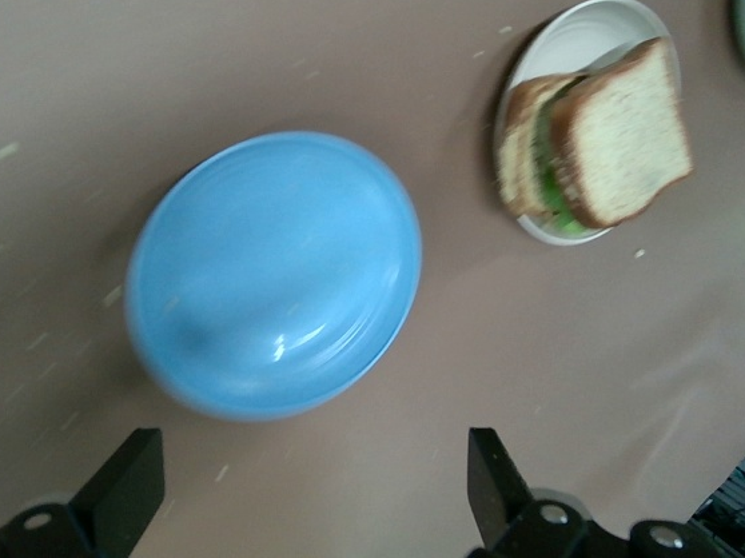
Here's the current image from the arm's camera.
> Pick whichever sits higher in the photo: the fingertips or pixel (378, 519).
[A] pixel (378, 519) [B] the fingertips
[B]
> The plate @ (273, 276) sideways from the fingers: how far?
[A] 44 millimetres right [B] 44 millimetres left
[B]
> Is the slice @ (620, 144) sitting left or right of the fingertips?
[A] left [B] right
[B]
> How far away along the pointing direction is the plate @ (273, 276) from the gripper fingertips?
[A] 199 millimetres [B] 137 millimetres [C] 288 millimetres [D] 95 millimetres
[A]
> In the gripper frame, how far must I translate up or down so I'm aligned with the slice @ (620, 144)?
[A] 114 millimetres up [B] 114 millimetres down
[A]
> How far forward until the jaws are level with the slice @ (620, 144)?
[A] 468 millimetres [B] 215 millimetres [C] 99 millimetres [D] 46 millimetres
[B]
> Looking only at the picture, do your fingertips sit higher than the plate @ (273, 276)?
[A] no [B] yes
[A]
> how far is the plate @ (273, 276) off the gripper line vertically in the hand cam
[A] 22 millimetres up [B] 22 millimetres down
[A]
